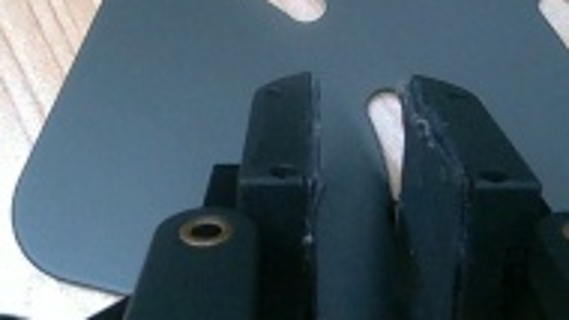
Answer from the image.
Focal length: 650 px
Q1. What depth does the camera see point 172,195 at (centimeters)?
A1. 11.6 cm

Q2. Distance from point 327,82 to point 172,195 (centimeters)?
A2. 3.6 cm

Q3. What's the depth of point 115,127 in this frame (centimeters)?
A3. 12.3 cm

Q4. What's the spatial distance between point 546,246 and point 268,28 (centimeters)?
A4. 7.9 cm

